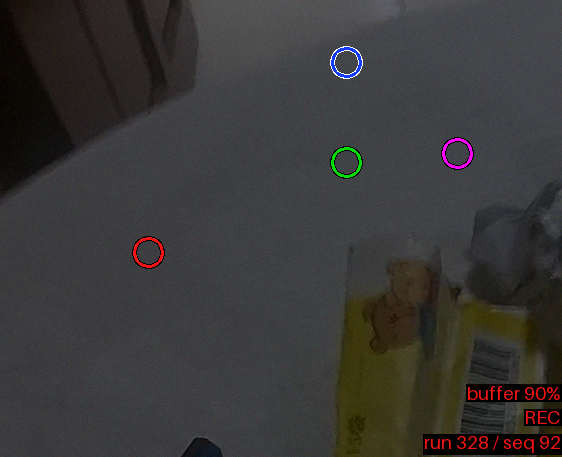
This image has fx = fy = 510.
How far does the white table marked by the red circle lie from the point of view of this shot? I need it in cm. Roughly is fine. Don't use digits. nineteen centimetres
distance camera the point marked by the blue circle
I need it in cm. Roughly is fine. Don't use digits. twenty-five centimetres
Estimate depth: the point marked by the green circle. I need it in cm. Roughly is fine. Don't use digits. twenty-one centimetres
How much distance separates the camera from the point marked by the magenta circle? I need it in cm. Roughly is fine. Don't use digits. twenty-one centimetres
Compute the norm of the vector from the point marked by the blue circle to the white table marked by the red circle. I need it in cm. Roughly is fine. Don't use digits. fourteen centimetres
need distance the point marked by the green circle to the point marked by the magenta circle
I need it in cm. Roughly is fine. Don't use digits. five centimetres
